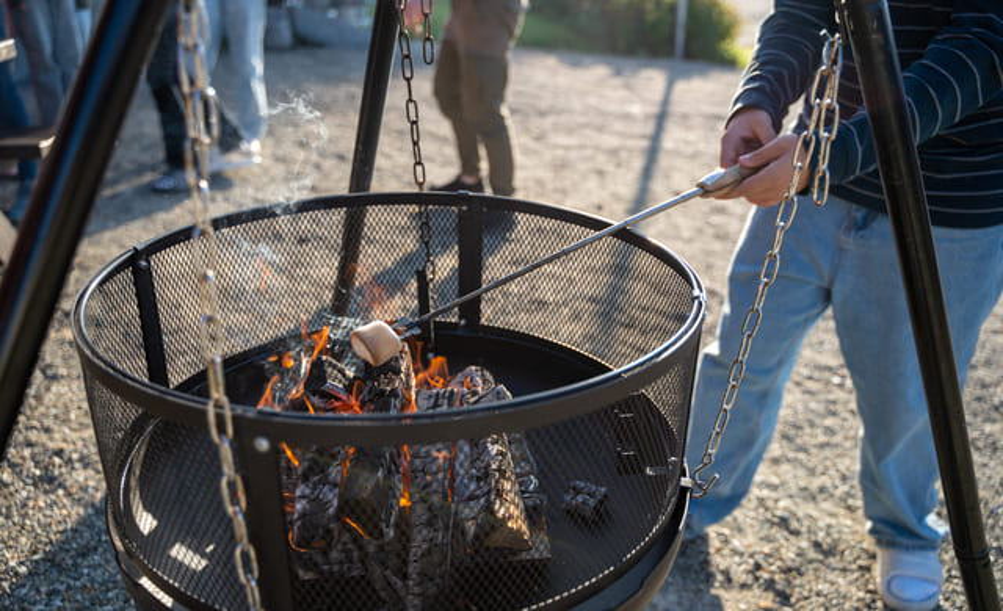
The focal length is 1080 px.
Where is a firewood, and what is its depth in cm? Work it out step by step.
Position in the image: (488, 480)
Opposite edges: (469, 367), (499, 547)
Size in the image = √((499 - 469)² + (547 - 367)²) = 182 px
Real size ≈ 23.2 cm
Depth = focal length × real size / size in the image = 1080 × 23.2 / 182 = 137.7 cm
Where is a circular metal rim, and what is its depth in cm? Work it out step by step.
Position in the image: (397, 423)
Opposite edges: (82, 357), (698, 329)
Size in the image = √((698 - 82)² + (357 - 329)²) = 617 px
Real size ≈ 65.1 cm
Depth = focal length × real size / size in the image = 1080 × 65.1 / 617 = 114.0 cm
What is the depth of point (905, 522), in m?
1.96
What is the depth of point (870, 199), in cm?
171.7
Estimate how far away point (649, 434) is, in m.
1.41
